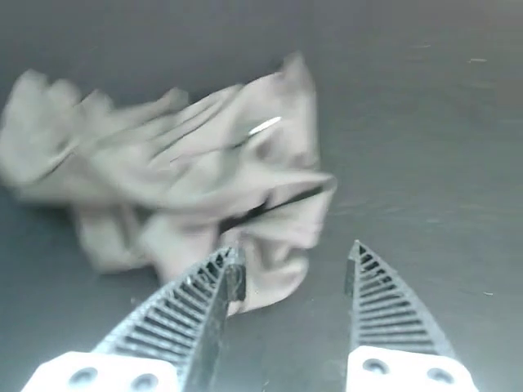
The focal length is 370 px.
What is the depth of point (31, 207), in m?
0.28
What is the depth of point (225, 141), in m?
0.27
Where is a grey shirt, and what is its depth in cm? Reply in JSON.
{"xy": [189, 171], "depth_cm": 25.3}
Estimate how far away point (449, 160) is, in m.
0.31
